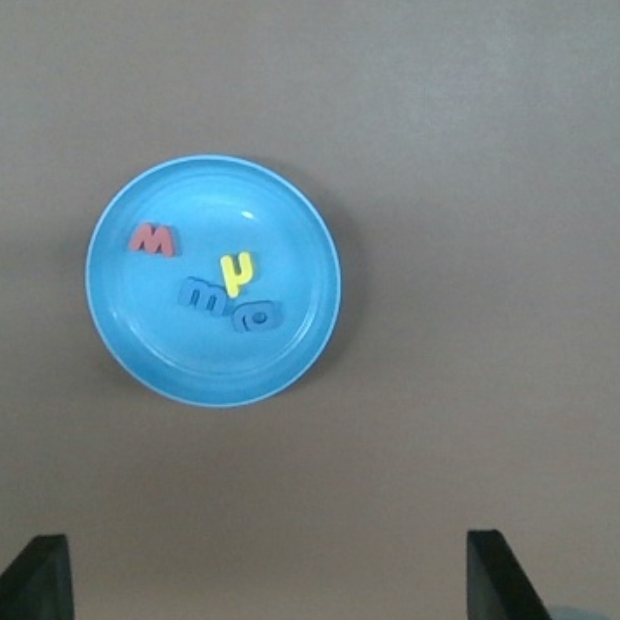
[request] From this vantage point, how far off is the blue plate at column 294, row 224? No need to be exact.
[reply] Approximately 0.52 m.
[request] In the wrist-mounted camera's picture, how far above or below the tool's aim does the blue plate at column 294, row 224 appear? No need to be exact.
[reply] Up: 0.07 m.
